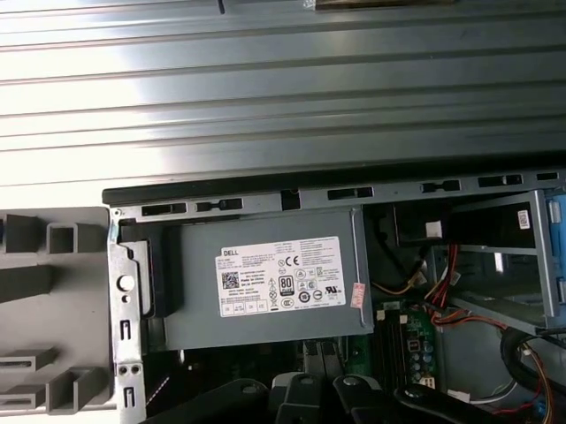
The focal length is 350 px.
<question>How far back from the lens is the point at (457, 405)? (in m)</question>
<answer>0.097</answer>
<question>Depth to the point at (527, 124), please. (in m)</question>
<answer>0.377</answer>
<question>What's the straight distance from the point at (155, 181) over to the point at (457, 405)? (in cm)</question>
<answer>34.8</answer>
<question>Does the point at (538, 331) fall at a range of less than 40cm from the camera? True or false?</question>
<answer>true</answer>
